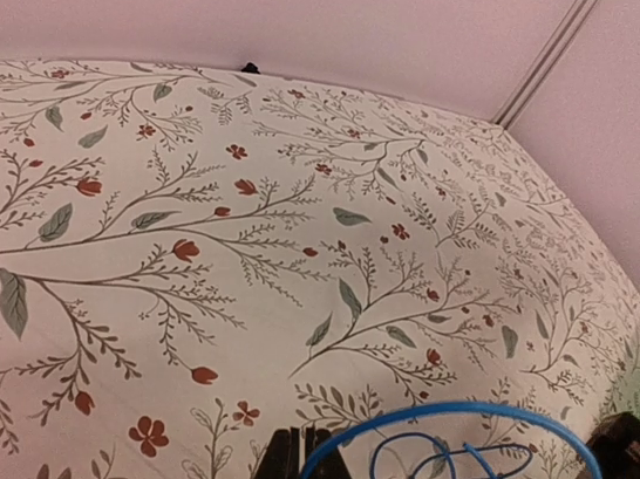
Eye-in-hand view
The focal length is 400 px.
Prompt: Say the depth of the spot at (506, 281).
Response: Approximately 34.1 cm.

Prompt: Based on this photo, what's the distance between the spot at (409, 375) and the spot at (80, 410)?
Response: 17.7 cm

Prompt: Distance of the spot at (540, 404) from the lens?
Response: I'd estimate 25.4 cm.

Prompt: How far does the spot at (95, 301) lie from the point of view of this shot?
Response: The camera is 17.1 cm from the spot at (95, 301).

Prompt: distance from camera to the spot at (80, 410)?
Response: It's about 13.6 cm away.

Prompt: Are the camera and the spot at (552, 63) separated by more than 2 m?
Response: nope

